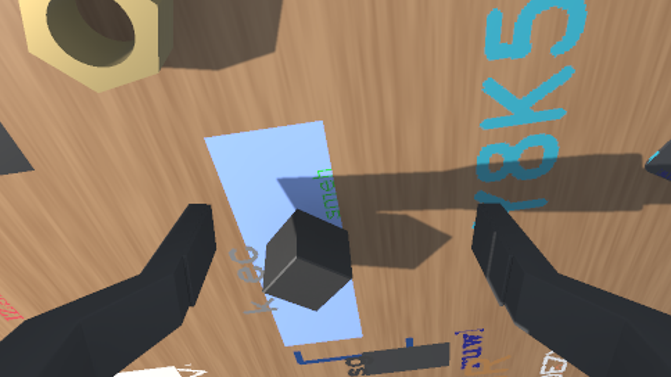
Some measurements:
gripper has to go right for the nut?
No
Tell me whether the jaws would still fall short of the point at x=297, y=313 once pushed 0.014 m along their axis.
Yes
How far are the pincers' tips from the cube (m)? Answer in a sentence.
It's 0.015 m.
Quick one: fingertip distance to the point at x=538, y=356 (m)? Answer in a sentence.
The fingertips are 0.142 m from the point at x=538, y=356.
